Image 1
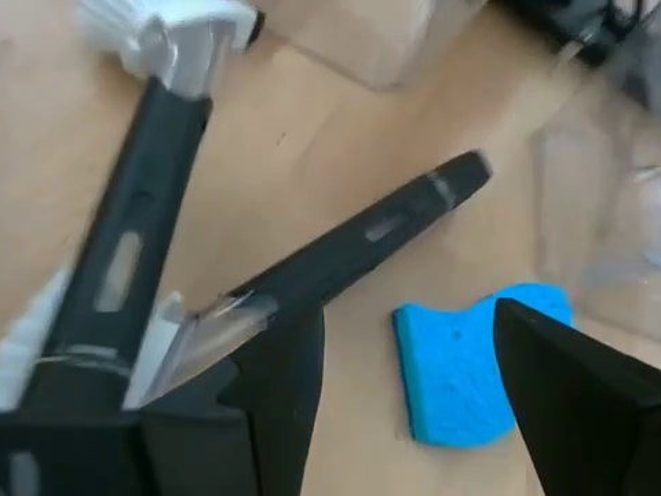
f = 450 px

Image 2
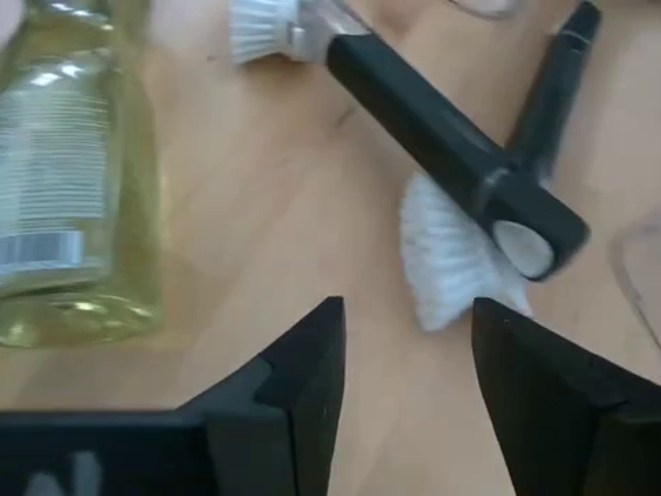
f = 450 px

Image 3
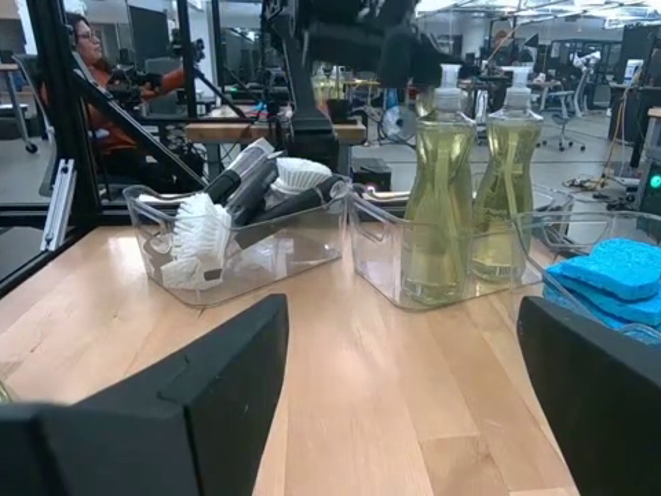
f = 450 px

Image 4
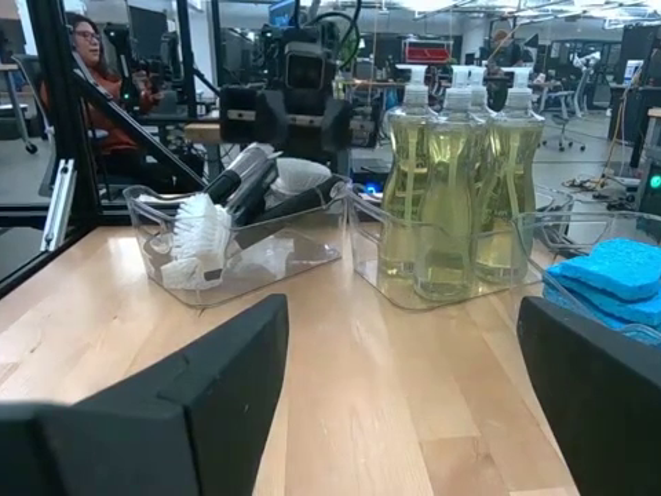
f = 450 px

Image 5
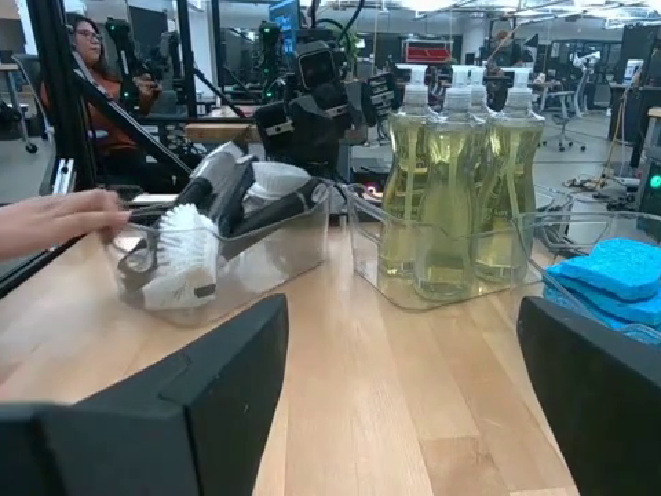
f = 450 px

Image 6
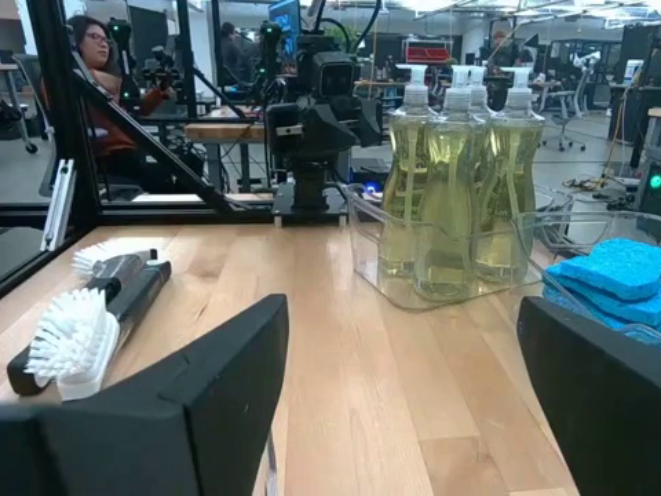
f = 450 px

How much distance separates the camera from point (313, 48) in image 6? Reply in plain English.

Its depth is about 23.6 inches.

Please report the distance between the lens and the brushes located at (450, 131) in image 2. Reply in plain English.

About 8.1 inches.

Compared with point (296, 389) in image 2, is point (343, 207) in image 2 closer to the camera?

No

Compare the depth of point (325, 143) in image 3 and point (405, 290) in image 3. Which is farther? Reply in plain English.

I think point (325, 143) in image 3.

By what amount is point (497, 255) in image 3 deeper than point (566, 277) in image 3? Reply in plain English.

5.0 inches.

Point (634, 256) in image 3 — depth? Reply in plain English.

Somewhere near 15.6 inches.

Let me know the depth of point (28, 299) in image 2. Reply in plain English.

That's 6.2 inches.

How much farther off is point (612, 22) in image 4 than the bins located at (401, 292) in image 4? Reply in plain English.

Depth difference is 125.1 inches.

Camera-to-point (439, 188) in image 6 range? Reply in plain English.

That's 18.5 inches.

